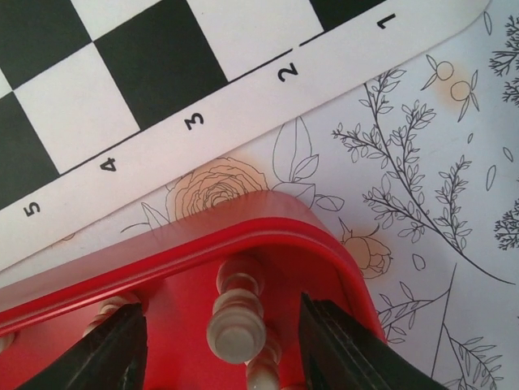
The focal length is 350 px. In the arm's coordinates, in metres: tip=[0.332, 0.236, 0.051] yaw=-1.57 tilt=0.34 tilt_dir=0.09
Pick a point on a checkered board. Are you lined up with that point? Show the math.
Checkered board: pixel (57, 101)
Going straight down, the gripper lands at: (230, 322)
Offset right in the image ≈ -0.066 m
Offset up in the image ≈ 0.067 m
Image right, in the arm's axes = (cos(yaw), sin(yaw)) = (cos(-1.57), sin(-1.57)) = (0.001, -1.000)
Image up, in the arm's axes = (-sin(yaw), cos(yaw)) = (1.000, 0.001)
Move = offset right × image right + offset up × image up = -0.066 × (0.001, -1.000) + 0.067 × (1.000, 0.001) = (0.067, 0.066) m
Goal = tip + move = (0.332, 0.236) + (0.067, 0.066) = (0.399, 0.302) m
Length of the move = √(0.067² + 0.066²) = 0.094 m
Lined up (within 0.02 m)? 0.094 ≥ 0.02, so no
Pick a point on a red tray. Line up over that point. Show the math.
Red tray: pixel (162, 264)
Going straight down, the gripper lands at: (230, 322)
Offset right in the image ≈ -0.014 m
Offset up in the image ≈ 0.020 m
Image right, in the arm's axes = (cos(yaw), sin(yaw)) = (cos(-1.57), sin(-1.57)) = (0.001, -1.000)
Image up, in the arm's axes = (-sin(yaw), cos(yaw)) = (1.000, 0.001)
Move = offset right × image right + offset up × image up = -0.014 × (0.001, -1.000) + 0.020 × (1.000, 0.001) = (0.020, 0.014) m
Goal = tip + move = (0.332, 0.236) + (0.020, 0.014) = (0.352, 0.250) m
Length of the move = √(0.020² + 0.014²) = 0.024 m
Lined up to begin with (within 0.02 m)? 0.024 ≥ 0.02, so no
